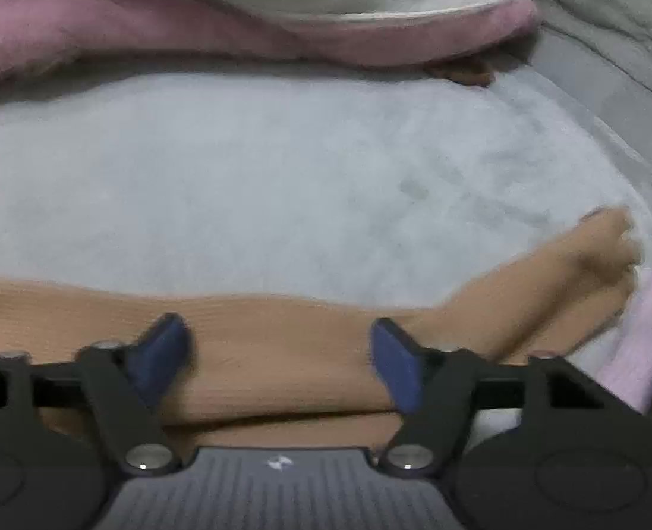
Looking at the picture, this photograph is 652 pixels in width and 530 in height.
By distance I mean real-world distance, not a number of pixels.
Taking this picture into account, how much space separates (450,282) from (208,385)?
0.357 ft

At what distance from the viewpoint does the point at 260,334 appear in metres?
0.143

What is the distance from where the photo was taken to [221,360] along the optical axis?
0.125 meters

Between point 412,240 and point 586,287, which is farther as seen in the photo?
point 412,240

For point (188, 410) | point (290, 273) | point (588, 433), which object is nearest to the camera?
point (588, 433)

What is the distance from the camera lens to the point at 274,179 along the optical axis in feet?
0.672

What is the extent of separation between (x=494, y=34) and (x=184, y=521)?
0.374 m

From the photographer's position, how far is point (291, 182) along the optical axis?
20.5cm

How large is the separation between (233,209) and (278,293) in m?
0.048

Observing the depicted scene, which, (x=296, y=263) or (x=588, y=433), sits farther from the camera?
(x=296, y=263)

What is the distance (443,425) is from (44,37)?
277 mm

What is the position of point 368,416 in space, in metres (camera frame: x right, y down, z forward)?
(0.013, 0.045, 0.126)

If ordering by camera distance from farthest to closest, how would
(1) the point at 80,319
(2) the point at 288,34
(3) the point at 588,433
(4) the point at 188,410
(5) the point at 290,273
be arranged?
(2) the point at 288,34
(5) the point at 290,273
(1) the point at 80,319
(4) the point at 188,410
(3) the point at 588,433

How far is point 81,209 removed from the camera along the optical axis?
0.562 feet

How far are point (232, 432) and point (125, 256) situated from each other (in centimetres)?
8.5

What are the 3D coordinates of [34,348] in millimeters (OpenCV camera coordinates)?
(-98, 31, 126)

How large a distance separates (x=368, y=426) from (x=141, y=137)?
0.180m

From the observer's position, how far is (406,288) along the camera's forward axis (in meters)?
0.175

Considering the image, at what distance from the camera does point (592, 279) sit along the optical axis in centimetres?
15.8

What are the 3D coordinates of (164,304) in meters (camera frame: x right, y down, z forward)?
(-0.054, 0.014, 0.142)

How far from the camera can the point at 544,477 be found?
0.171ft

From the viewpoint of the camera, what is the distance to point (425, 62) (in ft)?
1.026

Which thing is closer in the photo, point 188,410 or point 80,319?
point 188,410
